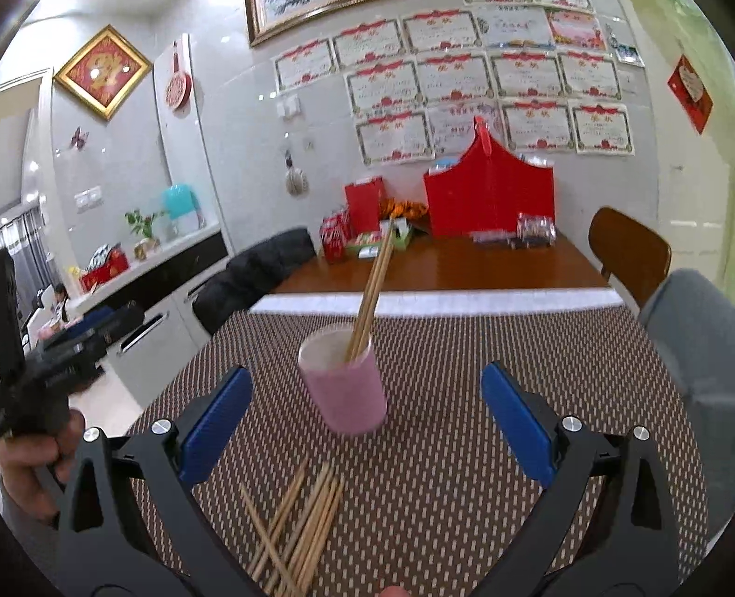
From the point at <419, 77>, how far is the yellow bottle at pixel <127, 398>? I don't see the yellow bottle anywhere in the frame.
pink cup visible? Yes.
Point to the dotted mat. <460, 393>
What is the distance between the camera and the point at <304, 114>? 96.7 centimetres.
